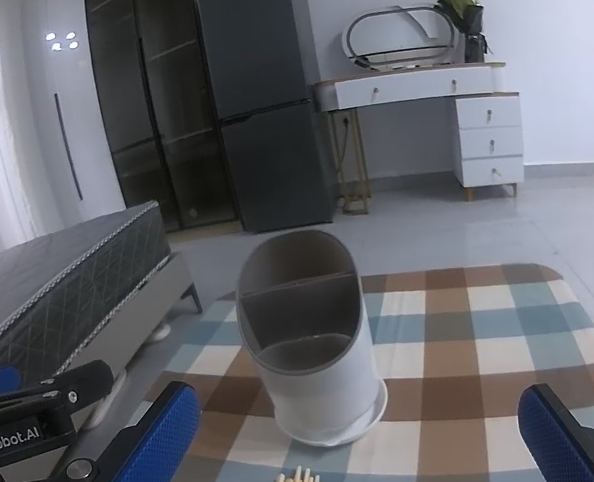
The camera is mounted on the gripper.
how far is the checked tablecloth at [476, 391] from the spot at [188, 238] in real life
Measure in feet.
6.9 ft

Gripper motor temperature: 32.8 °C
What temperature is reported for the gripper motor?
32.8 °C

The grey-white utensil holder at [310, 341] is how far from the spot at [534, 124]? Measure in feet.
7.8 ft

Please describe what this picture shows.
A white container with a divided grey interior stands on a checked cloth in a room with a mattress, a dark refrigerator-like cabinet and a white dressing table, with parts of a gripper visible at the lower edges.

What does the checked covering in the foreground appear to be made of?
Woven fabric

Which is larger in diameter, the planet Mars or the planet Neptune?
Neptune is larger in diameter than Mars.

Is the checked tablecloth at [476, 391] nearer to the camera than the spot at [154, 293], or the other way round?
the checked tablecloth at [476, 391]

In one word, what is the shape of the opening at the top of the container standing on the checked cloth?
Oval

